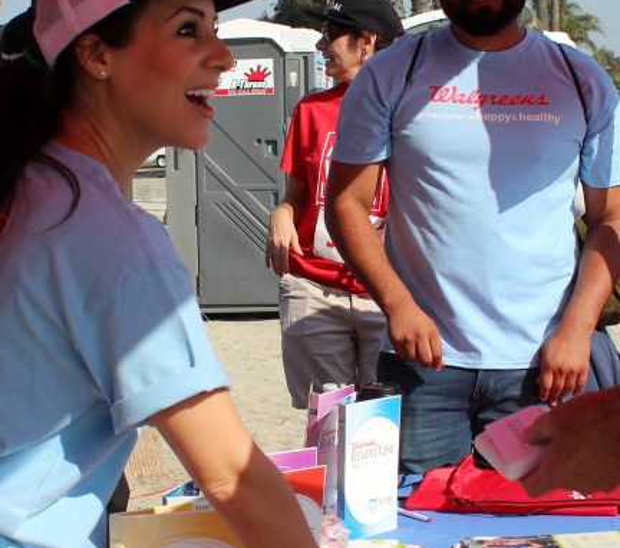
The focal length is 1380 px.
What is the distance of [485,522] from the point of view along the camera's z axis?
2912 millimetres

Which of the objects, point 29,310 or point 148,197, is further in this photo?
point 148,197

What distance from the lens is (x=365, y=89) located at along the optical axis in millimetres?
3641

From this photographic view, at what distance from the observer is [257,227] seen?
11.8 meters

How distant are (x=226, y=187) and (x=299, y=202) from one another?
6.20 m

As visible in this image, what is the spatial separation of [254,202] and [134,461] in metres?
5.73

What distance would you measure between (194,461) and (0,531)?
11.4 inches

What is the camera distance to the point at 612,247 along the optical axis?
11.8ft

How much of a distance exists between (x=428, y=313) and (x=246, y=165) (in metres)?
8.33

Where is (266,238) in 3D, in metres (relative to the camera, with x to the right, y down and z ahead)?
(-0.36, -0.30, 11.70)

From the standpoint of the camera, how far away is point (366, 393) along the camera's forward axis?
2959mm

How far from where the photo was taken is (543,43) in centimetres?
365

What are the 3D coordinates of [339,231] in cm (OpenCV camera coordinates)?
(8, -11, 367)

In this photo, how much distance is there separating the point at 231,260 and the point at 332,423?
30.4ft

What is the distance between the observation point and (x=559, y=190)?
3545mm

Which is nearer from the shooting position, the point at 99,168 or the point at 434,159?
the point at 99,168

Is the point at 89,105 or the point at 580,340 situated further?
the point at 580,340

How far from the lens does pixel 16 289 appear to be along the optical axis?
1868 mm

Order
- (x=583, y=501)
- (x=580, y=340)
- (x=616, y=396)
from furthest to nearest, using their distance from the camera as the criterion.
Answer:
(x=580, y=340), (x=583, y=501), (x=616, y=396)

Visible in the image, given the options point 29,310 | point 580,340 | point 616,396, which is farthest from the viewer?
point 580,340

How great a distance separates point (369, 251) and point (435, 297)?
0.70ft

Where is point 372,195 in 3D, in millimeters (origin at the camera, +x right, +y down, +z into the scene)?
(169, -211, 3724)

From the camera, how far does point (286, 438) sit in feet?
24.3
